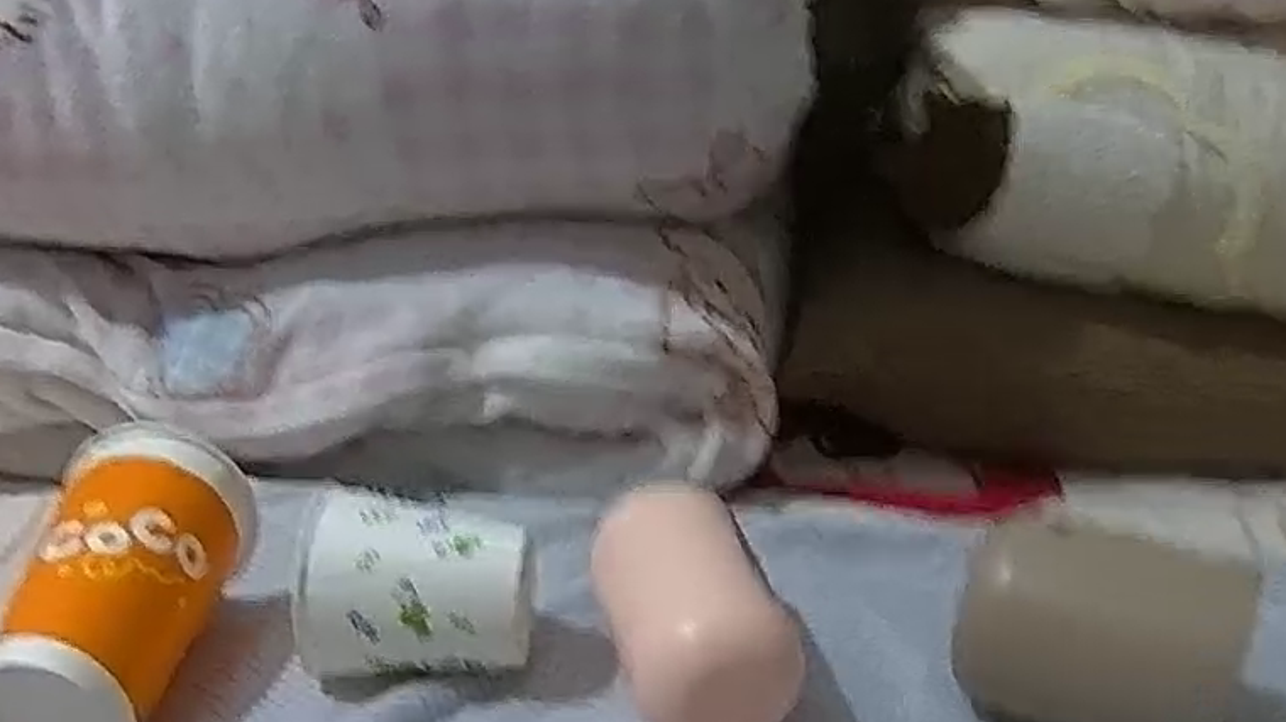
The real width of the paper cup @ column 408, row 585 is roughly 0.086 m.
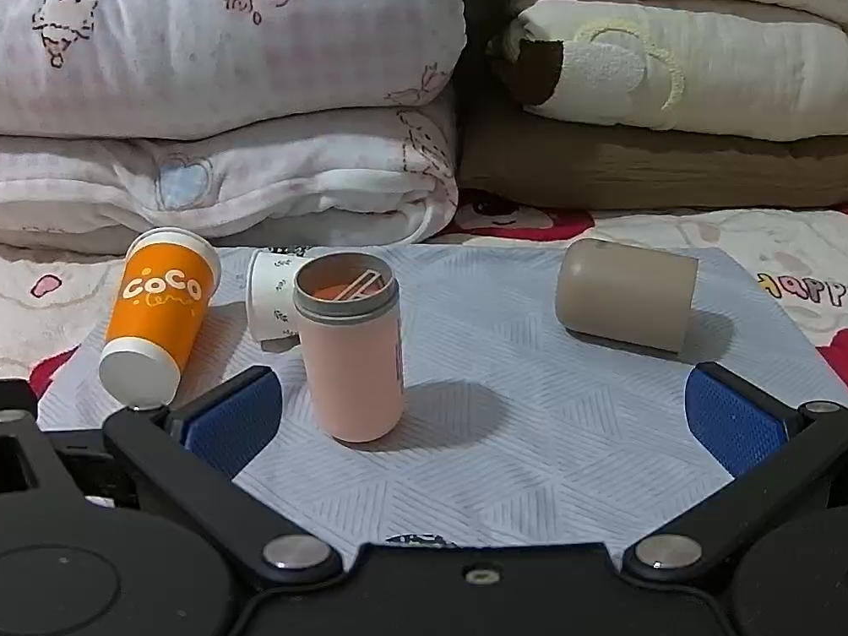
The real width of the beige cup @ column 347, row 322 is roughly 0.059 m.
